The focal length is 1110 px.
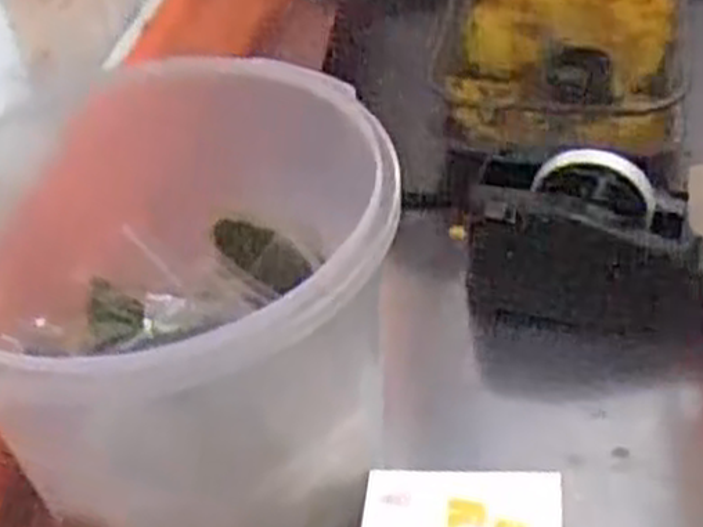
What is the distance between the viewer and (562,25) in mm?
966

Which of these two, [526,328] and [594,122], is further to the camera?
[594,122]

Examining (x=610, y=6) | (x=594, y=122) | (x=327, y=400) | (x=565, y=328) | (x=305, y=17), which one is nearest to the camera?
(x=327, y=400)

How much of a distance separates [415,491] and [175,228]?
0.22m

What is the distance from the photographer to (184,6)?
42.92 inches

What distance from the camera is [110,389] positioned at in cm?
48.5

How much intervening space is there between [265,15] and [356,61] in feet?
0.37

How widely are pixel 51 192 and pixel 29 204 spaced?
1.6cm

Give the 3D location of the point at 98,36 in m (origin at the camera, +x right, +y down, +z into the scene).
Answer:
(-0.165, -0.149, 0.733)

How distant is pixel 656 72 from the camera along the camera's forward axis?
1.02 metres

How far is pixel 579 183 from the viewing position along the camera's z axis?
29.94 inches

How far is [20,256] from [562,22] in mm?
517

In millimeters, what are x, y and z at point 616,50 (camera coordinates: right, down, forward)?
(233, -188, 972)

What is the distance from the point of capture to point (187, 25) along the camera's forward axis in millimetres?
1110

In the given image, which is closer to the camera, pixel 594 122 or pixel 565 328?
pixel 565 328

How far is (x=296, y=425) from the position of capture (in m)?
0.55

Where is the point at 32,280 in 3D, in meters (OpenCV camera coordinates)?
(-0.200, 0.010, 0.704)

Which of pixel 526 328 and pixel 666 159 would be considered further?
pixel 666 159

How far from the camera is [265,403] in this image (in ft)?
1.72

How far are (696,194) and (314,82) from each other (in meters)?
0.26

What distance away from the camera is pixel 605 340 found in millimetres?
776

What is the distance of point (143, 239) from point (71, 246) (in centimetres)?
4.5

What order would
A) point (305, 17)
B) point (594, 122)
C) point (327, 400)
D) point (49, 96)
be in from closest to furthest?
point (327, 400) → point (49, 96) → point (594, 122) → point (305, 17)
